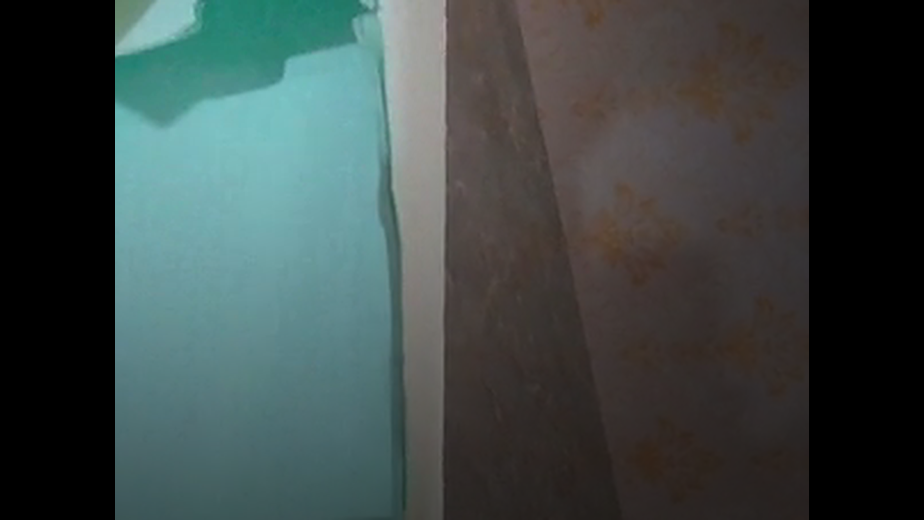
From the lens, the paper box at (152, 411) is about 14.4 cm away.
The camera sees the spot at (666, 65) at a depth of 43.9 cm.
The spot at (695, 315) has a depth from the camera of 48.8 cm.
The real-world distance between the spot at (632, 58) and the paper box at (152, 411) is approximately 35.0 cm.
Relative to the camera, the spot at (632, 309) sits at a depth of 49.9 cm.
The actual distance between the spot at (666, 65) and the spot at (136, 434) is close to 35.4 cm.
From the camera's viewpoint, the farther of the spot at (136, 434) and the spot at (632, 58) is the spot at (632, 58).
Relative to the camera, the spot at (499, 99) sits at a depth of 41.6 cm.
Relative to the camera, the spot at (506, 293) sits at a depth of 40.7 cm.
